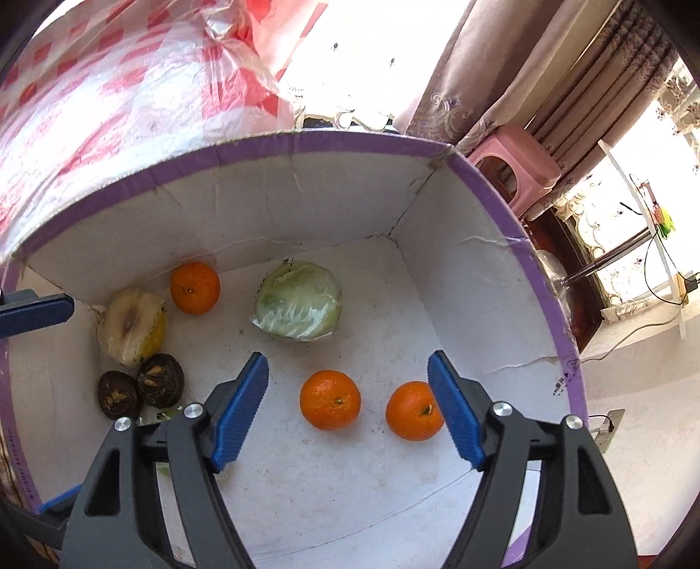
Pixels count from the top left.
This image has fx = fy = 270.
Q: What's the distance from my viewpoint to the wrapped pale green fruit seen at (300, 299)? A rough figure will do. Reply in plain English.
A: In this image, the depth of the wrapped pale green fruit seen at (300, 299) is roughly 16 centimetres.
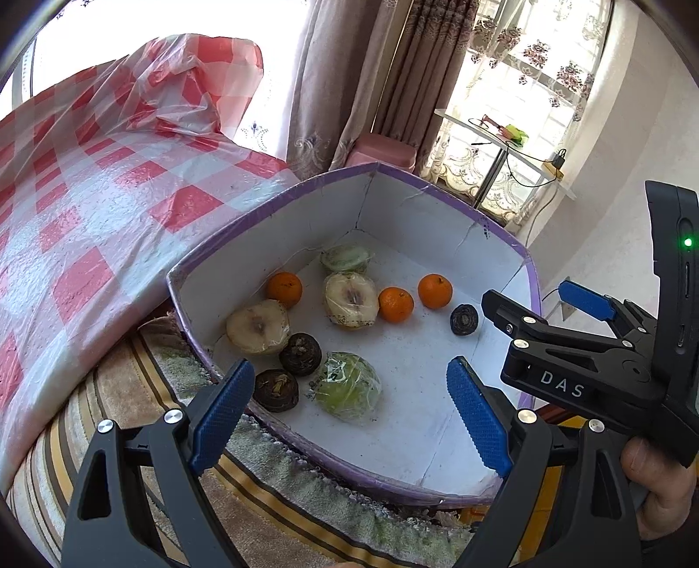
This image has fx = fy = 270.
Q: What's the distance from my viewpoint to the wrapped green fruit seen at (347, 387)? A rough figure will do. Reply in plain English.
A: In this image, the depth of the wrapped green fruit seen at (347, 387) is roughly 22 centimetres.
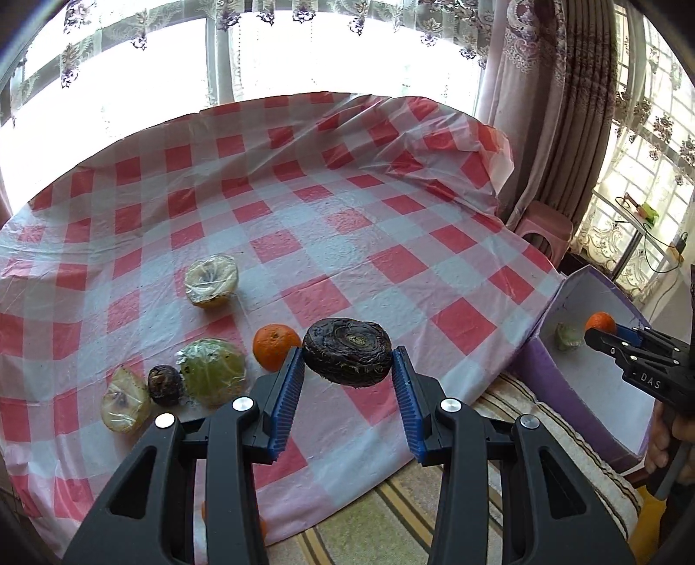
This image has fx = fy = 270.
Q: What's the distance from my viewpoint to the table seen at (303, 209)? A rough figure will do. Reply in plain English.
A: In this image, the depth of the table seen at (303, 209) is roughly 41 centimetres.
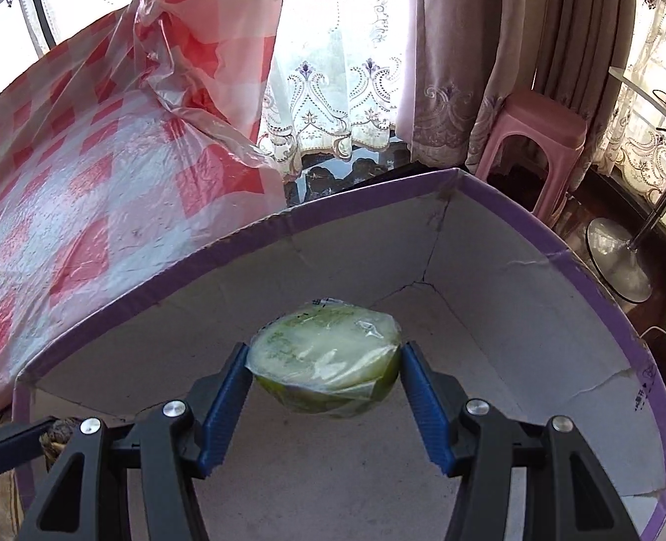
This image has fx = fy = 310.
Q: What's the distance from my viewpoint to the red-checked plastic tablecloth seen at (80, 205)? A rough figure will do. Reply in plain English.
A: In this image, the depth of the red-checked plastic tablecloth seen at (80, 205) is roughly 18 centimetres.
